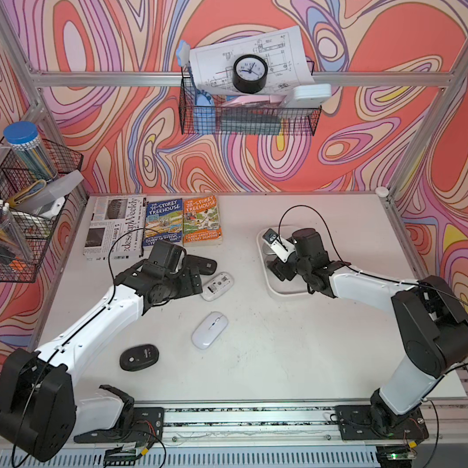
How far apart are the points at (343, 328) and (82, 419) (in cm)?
68.2
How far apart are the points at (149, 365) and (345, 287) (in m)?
0.53
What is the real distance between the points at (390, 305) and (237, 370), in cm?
47.0
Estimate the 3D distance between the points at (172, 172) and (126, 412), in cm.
78.4
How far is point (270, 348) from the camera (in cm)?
87.0
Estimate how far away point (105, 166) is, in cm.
116.3
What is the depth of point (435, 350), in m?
0.47
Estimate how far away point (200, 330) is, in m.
0.88
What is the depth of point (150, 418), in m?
0.75
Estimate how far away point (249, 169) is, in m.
1.19
